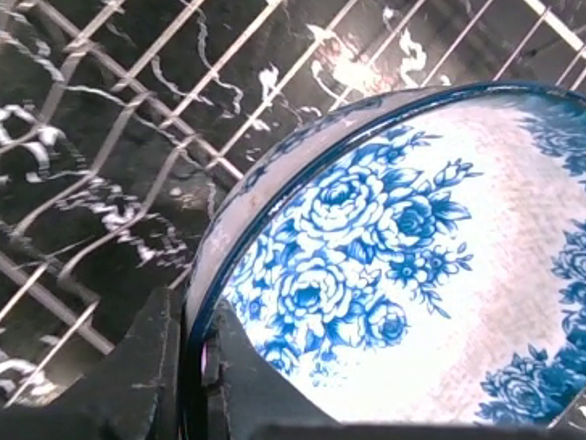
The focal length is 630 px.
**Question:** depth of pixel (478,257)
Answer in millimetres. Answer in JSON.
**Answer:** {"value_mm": 184}

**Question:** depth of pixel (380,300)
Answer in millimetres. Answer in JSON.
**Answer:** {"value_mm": 183}

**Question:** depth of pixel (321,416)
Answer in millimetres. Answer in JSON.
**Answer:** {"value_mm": 81}

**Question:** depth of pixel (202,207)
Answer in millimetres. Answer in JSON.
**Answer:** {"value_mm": 342}

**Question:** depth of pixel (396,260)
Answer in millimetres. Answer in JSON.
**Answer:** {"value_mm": 182}

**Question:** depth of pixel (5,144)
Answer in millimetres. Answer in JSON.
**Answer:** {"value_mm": 311}

